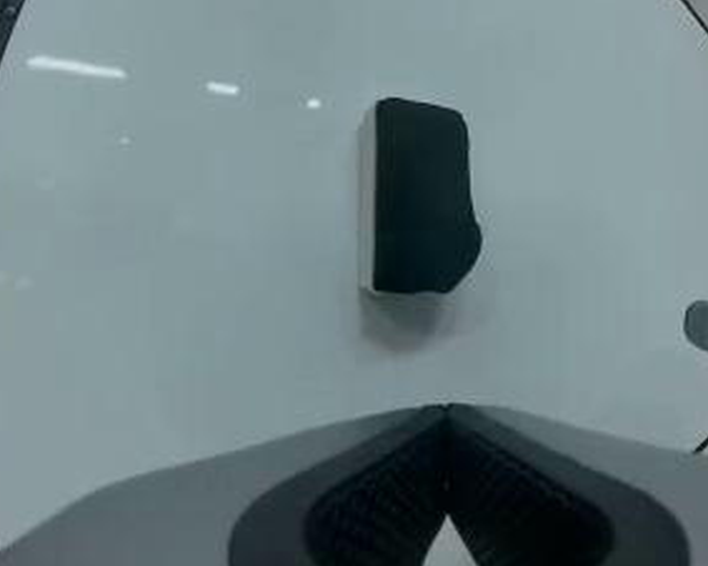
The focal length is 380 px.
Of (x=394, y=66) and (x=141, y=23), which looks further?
(x=394, y=66)

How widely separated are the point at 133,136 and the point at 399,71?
167 millimetres

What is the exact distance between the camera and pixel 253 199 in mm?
208

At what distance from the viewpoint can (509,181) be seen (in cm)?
27.2

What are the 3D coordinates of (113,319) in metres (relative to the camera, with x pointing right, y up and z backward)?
(-0.122, -0.021, -0.188)

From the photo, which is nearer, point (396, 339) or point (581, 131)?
point (396, 339)

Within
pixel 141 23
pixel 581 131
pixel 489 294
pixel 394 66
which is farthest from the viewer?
pixel 581 131

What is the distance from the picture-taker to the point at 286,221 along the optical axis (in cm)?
21.5

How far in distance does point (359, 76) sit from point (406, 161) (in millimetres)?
69

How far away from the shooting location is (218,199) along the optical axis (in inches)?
7.93

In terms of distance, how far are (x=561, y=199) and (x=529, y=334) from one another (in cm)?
12.7

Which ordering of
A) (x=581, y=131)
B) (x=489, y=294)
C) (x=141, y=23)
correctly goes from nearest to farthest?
(x=141, y=23)
(x=489, y=294)
(x=581, y=131)

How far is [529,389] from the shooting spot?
29.4cm

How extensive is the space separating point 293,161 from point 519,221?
0.180 meters

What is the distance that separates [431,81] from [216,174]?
0.158 metres

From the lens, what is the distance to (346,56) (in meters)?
0.218

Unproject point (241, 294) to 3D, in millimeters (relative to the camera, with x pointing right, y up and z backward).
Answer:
(-61, -7, -210)

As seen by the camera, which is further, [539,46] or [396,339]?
[539,46]

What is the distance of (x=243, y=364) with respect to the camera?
0.213 metres

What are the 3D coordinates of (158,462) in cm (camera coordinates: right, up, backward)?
(-10.8, -9.7, -19.9)

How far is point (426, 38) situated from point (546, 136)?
5.49 inches

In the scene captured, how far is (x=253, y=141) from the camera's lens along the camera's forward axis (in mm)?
205

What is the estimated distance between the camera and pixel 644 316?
0.365 m
